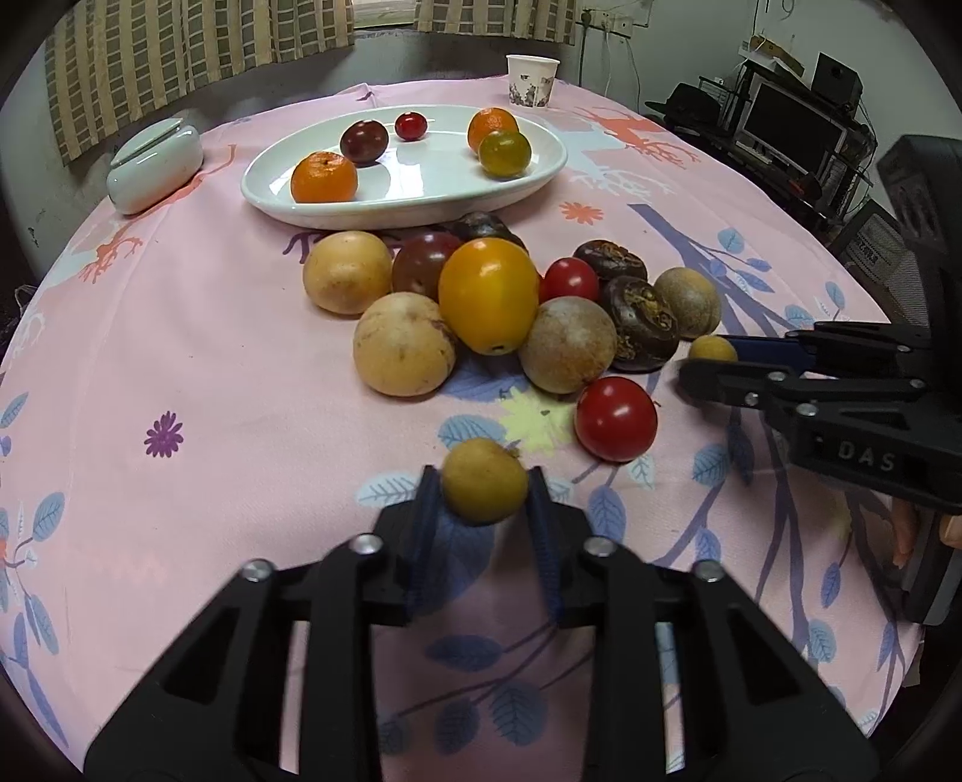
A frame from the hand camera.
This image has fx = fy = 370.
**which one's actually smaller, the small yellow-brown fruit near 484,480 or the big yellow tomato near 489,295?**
the small yellow-brown fruit

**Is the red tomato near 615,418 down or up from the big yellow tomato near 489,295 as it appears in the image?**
down

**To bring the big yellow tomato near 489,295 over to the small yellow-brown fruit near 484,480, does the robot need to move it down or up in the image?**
down

